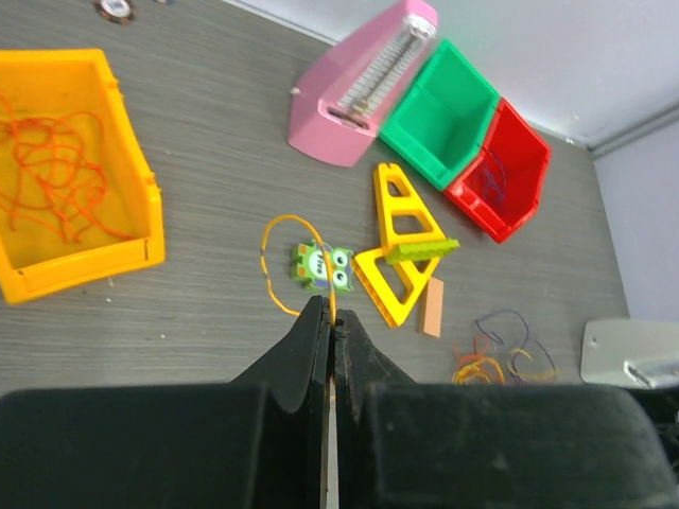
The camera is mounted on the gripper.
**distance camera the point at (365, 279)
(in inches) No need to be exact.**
Depth: 21 inches.

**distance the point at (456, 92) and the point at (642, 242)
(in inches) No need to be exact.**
The distance is about 20 inches.

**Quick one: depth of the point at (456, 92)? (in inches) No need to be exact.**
It's about 27 inches away.

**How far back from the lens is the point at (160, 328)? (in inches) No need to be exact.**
Roughly 16 inches.

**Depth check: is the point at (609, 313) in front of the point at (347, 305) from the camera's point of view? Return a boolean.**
false

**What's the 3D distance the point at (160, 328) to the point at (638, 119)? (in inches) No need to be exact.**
37 inches or so.

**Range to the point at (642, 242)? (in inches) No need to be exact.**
It's about 34 inches away.

